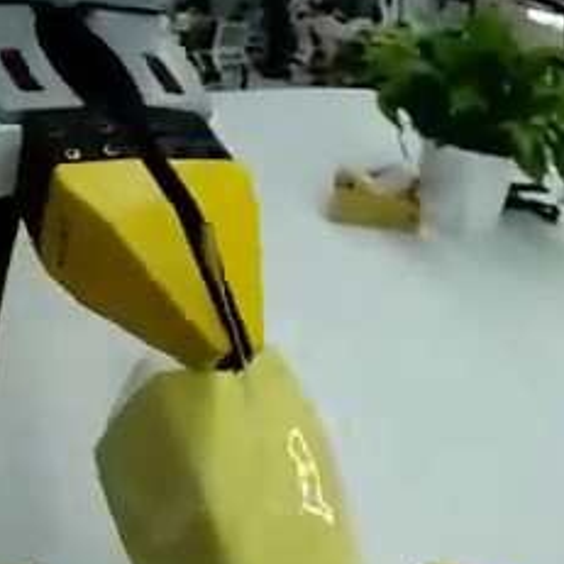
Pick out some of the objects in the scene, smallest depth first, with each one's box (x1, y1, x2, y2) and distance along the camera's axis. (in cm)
small yellow box: [327, 166, 420, 232], 67.5 cm
white mesh chair: [205, 22, 251, 88], 484.5 cm

